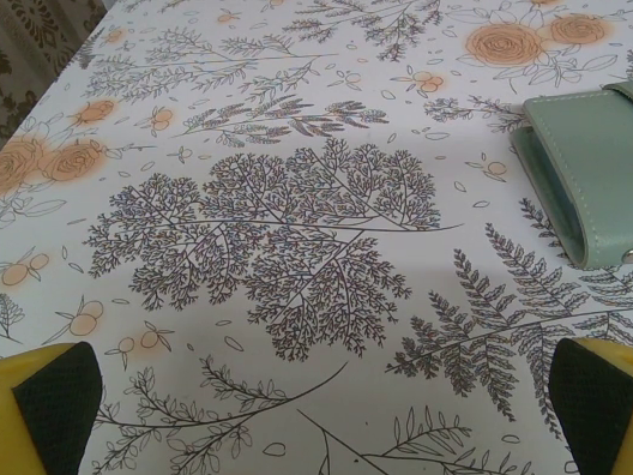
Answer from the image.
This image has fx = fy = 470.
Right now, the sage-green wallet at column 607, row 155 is 14.3 cm from the gripper tips.
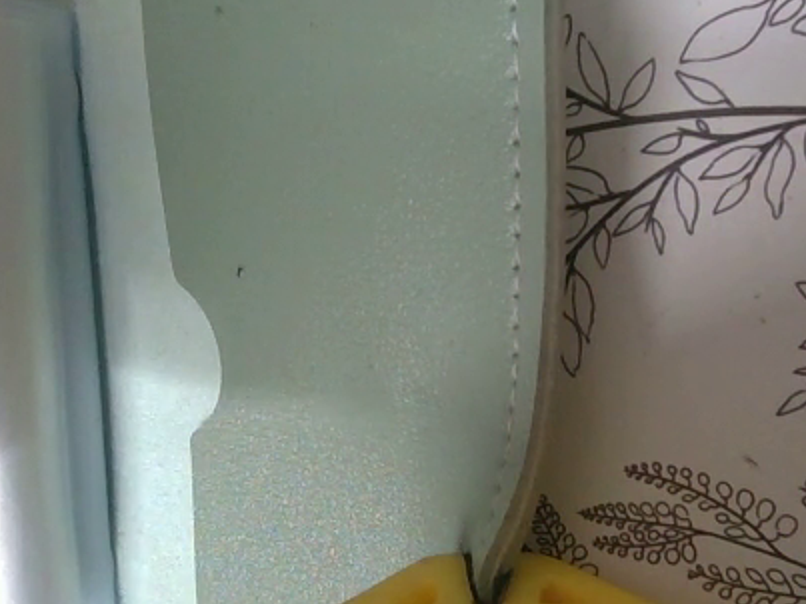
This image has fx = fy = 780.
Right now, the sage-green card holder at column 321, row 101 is 6.2 cm from the gripper tips.
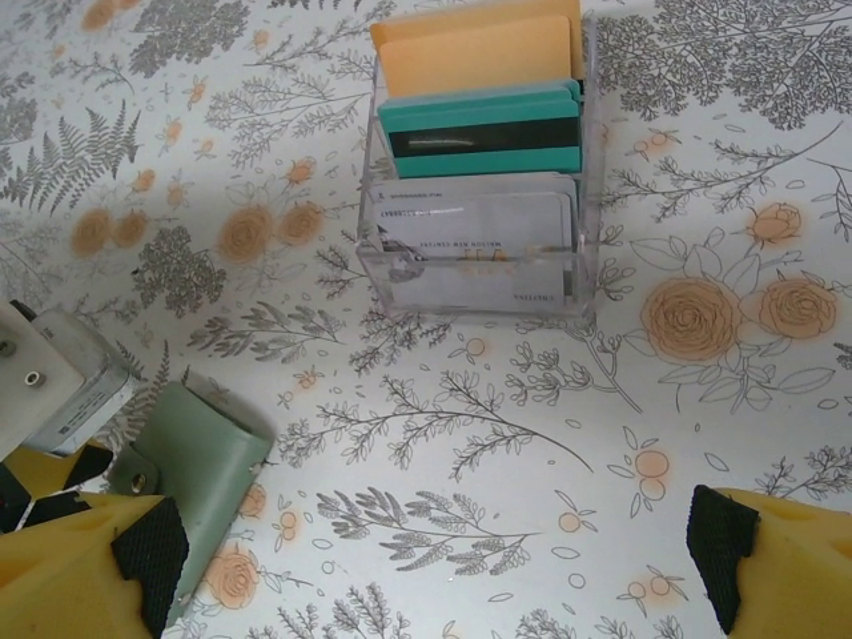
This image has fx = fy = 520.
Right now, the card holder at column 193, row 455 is 22.3 cm from the gripper tips.
